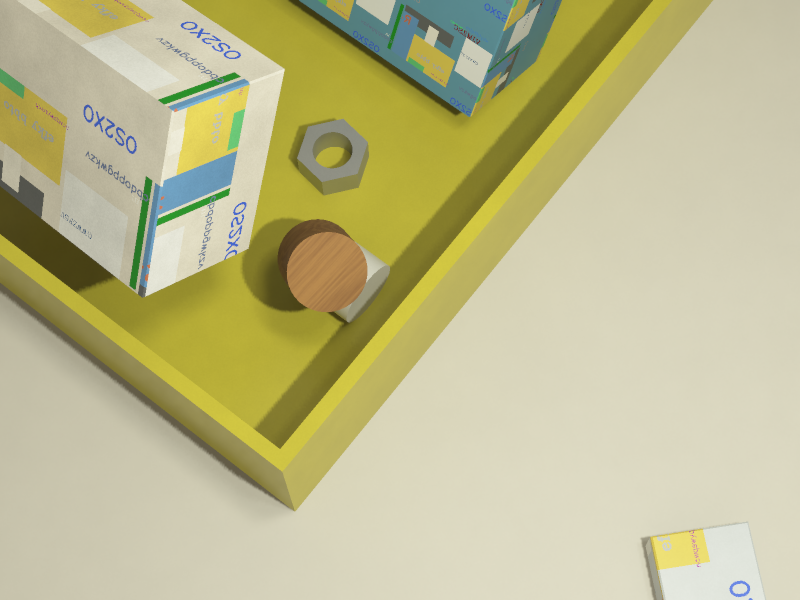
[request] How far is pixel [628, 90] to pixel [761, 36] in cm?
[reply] 8.9 cm
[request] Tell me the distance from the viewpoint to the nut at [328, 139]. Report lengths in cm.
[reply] 86.7 cm
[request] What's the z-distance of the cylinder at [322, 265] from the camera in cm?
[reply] 77.4 cm
